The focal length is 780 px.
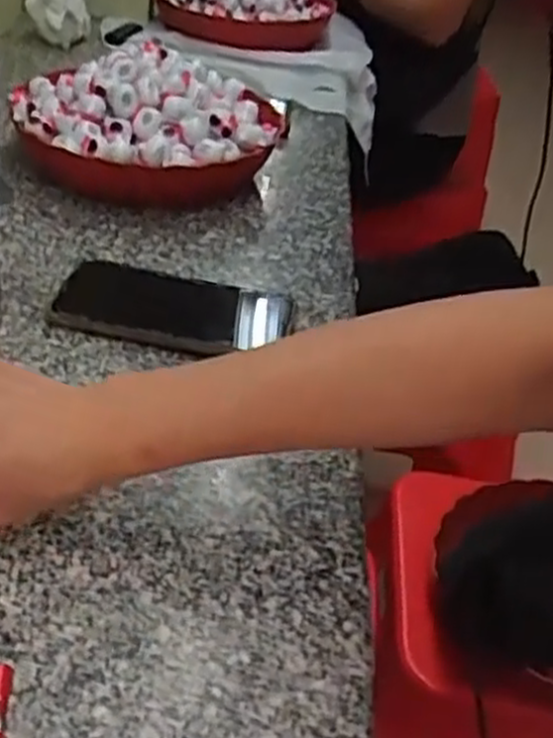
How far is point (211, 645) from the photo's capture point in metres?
0.34

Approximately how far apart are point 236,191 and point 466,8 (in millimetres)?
857

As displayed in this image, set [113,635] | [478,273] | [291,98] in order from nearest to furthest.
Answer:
[113,635]
[291,98]
[478,273]

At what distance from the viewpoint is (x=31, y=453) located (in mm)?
341

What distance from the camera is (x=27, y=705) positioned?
0.997ft

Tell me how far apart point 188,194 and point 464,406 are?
1.328 ft

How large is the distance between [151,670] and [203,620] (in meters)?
0.04

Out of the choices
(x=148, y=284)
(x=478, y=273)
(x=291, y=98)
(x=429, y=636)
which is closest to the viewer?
(x=148, y=284)

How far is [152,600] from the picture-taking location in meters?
0.36

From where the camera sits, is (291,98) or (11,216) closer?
(11,216)

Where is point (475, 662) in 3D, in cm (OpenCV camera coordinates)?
(16.3, 24.2, 63.9)

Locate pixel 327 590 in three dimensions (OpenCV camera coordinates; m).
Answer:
(0.025, 0.111, 0.383)

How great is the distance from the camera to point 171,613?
35.6 centimetres

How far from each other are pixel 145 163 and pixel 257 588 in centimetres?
40.8

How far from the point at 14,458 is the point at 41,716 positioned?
0.370 ft

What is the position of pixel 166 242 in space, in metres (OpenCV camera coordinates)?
(-0.092, -0.102, 0.658)

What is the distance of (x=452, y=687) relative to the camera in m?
0.64

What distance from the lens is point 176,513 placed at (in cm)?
40.9

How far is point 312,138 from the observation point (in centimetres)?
89.7

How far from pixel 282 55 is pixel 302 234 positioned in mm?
446

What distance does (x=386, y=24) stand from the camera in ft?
4.26

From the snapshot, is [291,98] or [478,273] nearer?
[291,98]

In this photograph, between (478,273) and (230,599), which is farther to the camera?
(478,273)
